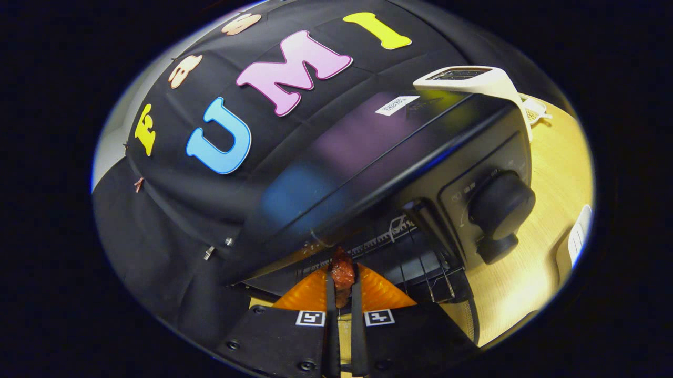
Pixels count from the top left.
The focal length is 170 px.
Checking: how far is the point at <334, 79> from my camera right now?
about 0.447 m
How much further from the camera does the point at <308, 119> appear to be than the point at <379, 314>?
about 0.467 m
In this picture, how far from the camera is the point at <235, 103>?
about 0.454 m
Say how far the point at <381, 294> is from the point at <264, 125>.
about 0.641 m
Is the point at <381, 294> more remote from the camera than the point at <231, 148>?
no
What distance separates the point at <334, 79> from the point at <235, 103>?
about 0.370 m
What depth does the camera see the point at <264, 125> at?
about 0.524 m
